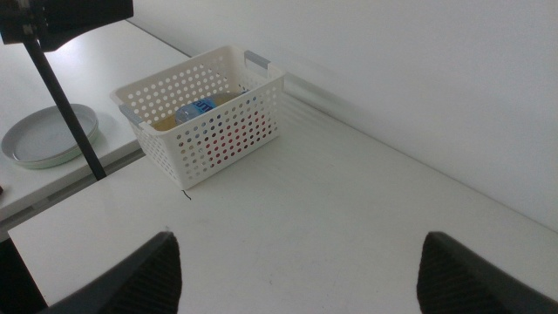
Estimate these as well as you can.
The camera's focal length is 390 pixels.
**Question:** what is distance of the pale green plate seen at (48, 135) to the camera
Answer in a sentence.
**Answer:** From the look of it, the pale green plate seen at (48, 135) is 79.1 cm from the camera.

**Question:** How far is the white dustbin seen at (221, 131) from where the picture was taken? Answer in a sentence.
**Answer:** The white dustbin seen at (221, 131) has a depth from the camera of 67.1 cm.

**Question:** Please tell me the depth of the point at (309, 265) as seen from the camera. Answer in a sentence.
**Answer:** Seen from the camera, the point at (309, 265) lies at a depth of 57.9 cm.

**Question:** For this image, determine the depth of the plain white bench seen at (331, 217). Answer in a sentence.
**Answer:** The depth of the plain white bench seen at (331, 217) is 64.4 cm.

**Question:** From the camera, how far is the point at (556, 86)? Answer in a sentence.
**Answer:** The range from the camera to the point at (556, 86) is 50.3 cm.

**Question:** Which is closest to the camera between the point at (461, 94) and the point at (549, 68)? Answer in a sentence.
**Answer:** Looking at the point at (461, 94) and the point at (549, 68), the camera sits closer to the point at (549, 68).

